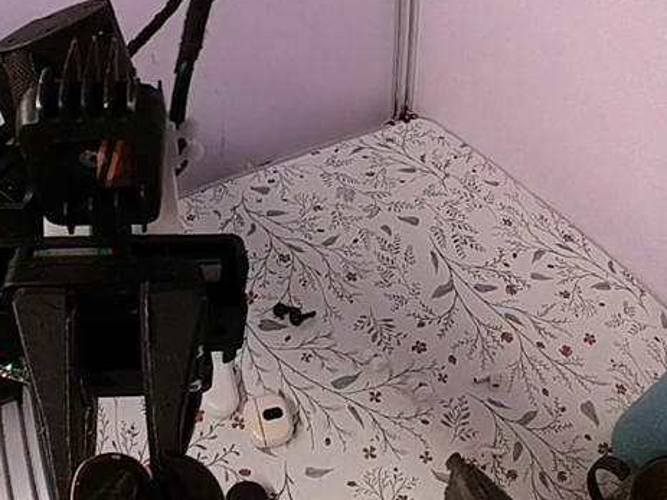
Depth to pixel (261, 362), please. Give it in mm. Approximately 518 mm.
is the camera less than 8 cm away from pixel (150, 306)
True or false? False
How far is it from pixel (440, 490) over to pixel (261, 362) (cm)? Best guess: 23.0 cm.
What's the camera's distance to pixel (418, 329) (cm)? 54.8 cm, roughly.
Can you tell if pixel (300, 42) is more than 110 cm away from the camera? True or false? False
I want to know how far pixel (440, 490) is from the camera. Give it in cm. It's roughly 41.4 cm from the lens.
